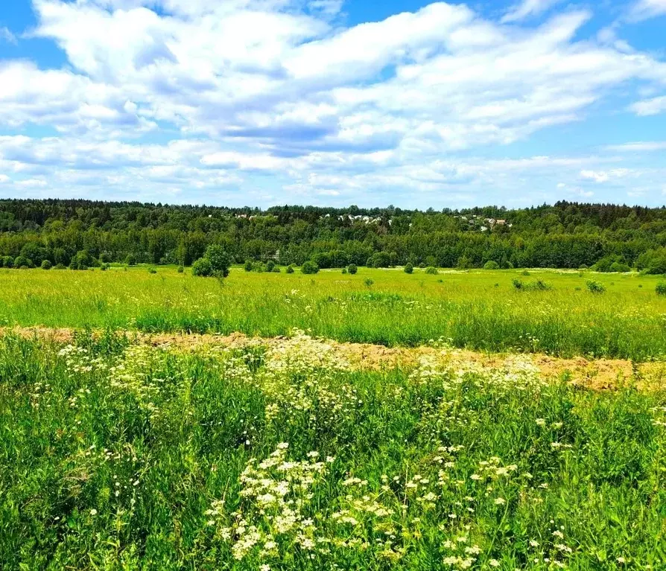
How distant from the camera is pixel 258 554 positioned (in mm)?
3680

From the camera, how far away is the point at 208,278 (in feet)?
138

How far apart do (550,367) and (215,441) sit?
8038mm

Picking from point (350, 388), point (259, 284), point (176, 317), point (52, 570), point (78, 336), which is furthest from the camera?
point (259, 284)

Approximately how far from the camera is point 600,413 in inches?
264

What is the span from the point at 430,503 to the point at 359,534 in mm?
747

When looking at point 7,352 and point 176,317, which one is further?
point 176,317

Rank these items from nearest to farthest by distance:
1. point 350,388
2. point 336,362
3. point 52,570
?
1. point 52,570
2. point 350,388
3. point 336,362

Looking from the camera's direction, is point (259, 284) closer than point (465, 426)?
No

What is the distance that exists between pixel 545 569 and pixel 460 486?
1.12 m

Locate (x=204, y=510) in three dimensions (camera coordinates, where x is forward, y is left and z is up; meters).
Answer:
(4.38, 1.21, -2.11)

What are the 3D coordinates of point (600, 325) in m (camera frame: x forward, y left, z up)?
(14.68, -8.42, -1.27)

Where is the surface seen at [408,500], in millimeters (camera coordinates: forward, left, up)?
(4703, -762, -2169)

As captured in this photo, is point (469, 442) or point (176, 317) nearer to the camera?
point (469, 442)

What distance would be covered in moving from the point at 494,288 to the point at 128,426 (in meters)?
35.4

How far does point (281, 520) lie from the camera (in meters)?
3.88

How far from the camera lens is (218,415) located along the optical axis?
20.9 feet

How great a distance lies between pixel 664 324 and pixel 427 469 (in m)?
15.2

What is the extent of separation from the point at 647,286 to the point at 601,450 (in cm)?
5268

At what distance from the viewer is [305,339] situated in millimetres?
11516

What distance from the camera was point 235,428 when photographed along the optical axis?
243 inches

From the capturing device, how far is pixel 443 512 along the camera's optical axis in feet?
14.4

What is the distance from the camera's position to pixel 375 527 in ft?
12.9
